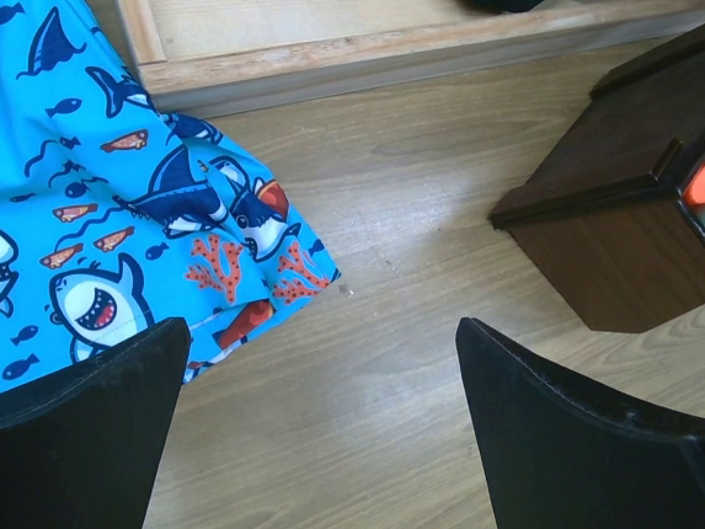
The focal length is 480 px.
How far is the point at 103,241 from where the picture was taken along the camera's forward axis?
11.10 inches

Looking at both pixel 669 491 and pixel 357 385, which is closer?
pixel 669 491

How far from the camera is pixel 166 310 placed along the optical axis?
28.7cm

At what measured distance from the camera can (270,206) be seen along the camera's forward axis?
12.17 inches

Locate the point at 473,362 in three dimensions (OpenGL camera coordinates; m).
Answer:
(0.034, -0.028, -0.136)

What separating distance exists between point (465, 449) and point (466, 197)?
0.19 meters

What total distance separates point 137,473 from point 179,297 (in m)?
0.19

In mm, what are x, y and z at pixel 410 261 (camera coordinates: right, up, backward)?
(42, 2, -354)

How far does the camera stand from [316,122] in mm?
340

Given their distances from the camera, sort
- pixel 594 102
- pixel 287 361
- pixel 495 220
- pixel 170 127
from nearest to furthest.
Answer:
pixel 170 127
pixel 287 361
pixel 495 220
pixel 594 102

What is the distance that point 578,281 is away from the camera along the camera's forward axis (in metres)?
0.37

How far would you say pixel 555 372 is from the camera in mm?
99

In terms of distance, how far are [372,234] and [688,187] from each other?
0.19 metres

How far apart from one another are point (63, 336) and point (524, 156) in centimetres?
35.8

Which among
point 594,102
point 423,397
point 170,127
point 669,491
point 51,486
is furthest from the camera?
point 594,102

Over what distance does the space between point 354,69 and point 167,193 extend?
0.14 metres

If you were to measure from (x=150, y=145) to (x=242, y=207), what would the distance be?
0.226ft

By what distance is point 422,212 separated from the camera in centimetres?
36.1

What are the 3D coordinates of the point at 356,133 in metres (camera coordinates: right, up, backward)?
(0.003, 0.095, -0.349)

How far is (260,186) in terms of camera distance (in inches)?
12.15

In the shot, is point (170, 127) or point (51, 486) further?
point (170, 127)

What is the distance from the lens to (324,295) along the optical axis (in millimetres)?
329

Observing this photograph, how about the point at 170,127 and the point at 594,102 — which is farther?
the point at 594,102
